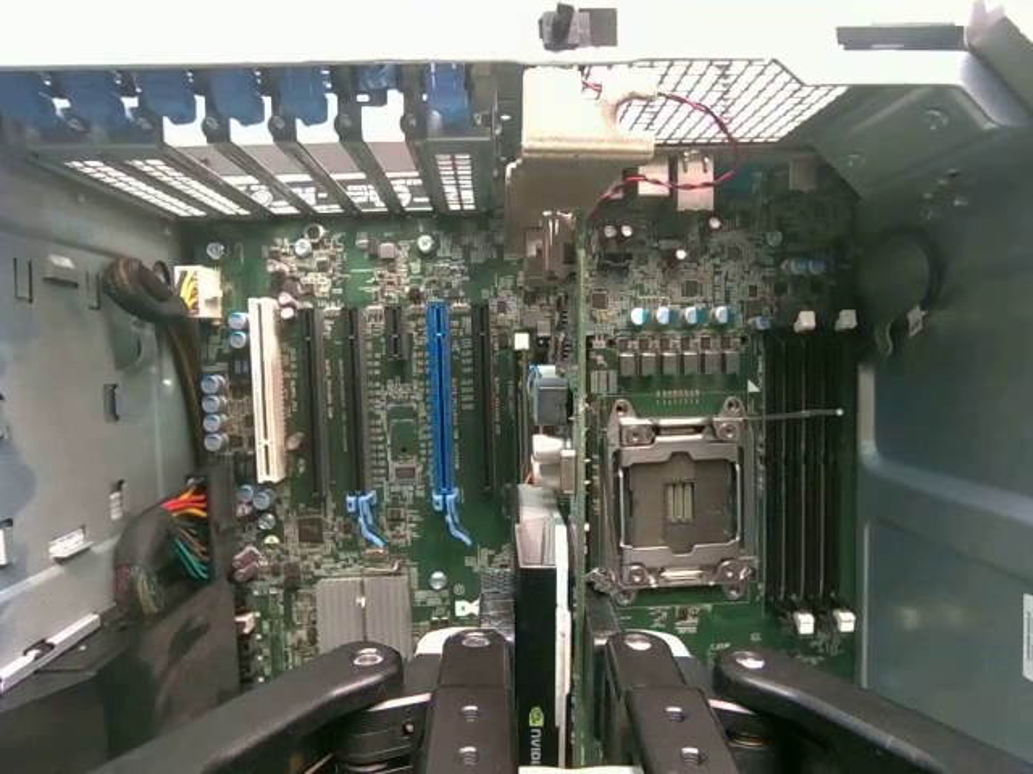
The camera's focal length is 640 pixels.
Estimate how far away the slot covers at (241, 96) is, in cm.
17.9
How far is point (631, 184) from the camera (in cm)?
28.6
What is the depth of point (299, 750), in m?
0.083
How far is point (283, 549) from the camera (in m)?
0.311
